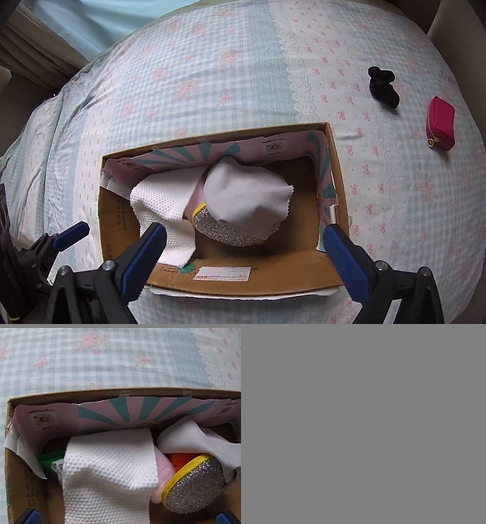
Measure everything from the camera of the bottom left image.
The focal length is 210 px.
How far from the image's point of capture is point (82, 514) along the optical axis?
193 millimetres

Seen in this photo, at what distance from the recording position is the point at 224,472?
205mm

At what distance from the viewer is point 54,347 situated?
31.9 centimetres

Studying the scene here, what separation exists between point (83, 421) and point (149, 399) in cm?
7.4

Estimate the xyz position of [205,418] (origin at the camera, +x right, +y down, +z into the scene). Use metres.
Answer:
(0.112, -0.012, 0.260)

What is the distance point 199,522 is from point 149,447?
0.424 feet

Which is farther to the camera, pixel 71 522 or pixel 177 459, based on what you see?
pixel 177 459

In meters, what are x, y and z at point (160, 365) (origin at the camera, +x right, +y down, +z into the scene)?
(0.066, -0.103, 0.334)

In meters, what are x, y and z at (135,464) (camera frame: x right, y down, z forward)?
(0.015, 0.039, 0.210)

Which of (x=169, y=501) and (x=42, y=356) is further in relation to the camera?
(x=42, y=356)

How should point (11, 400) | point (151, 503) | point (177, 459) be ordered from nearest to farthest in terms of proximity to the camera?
1. point (11, 400)
2. point (177, 459)
3. point (151, 503)

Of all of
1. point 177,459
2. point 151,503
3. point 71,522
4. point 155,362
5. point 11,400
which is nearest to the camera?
point 11,400

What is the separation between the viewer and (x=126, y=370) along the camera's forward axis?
0.320m

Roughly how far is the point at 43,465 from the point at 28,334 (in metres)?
0.242

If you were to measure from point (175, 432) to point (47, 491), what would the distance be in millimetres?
168

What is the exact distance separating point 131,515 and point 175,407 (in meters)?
0.129

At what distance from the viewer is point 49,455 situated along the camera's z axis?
0.223 meters

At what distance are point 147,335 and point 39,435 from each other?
26.0cm

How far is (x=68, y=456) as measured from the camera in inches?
7.48

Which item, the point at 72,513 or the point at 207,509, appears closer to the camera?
the point at 72,513

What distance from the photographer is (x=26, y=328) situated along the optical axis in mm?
328

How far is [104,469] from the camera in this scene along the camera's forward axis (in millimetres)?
193

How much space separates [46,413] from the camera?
0.198 meters
